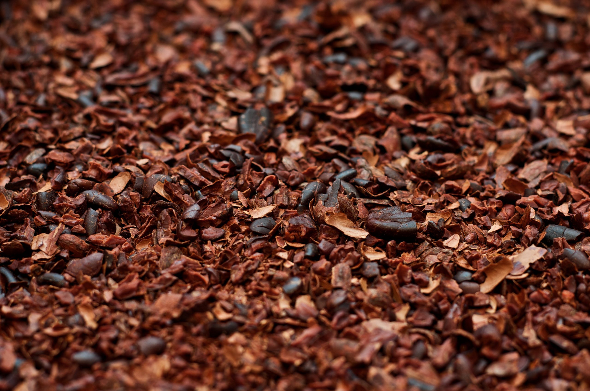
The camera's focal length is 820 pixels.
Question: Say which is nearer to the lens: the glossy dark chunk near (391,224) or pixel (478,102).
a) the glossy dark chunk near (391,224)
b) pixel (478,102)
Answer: a

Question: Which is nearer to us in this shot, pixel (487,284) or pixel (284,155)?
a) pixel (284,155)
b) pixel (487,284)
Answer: b

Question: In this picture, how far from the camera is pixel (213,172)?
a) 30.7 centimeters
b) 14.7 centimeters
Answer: a

